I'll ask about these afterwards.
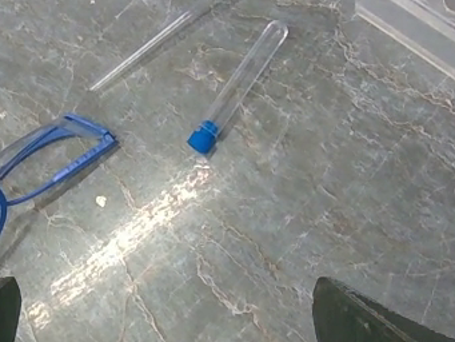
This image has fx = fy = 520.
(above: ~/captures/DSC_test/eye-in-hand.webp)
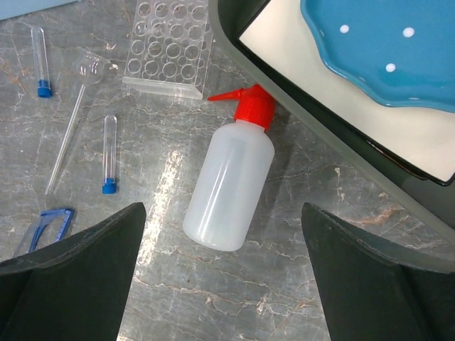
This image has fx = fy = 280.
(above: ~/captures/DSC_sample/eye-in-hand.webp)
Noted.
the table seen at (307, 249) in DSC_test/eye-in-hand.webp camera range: 28.3 centimetres
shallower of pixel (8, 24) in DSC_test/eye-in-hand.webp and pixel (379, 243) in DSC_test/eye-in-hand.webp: pixel (379, 243) in DSC_test/eye-in-hand.webp
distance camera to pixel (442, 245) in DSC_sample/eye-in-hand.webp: 25.2 centimetres
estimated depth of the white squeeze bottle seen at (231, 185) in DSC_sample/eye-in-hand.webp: 23.3 centimetres
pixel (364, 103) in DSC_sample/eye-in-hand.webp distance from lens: 22.9 centimetres
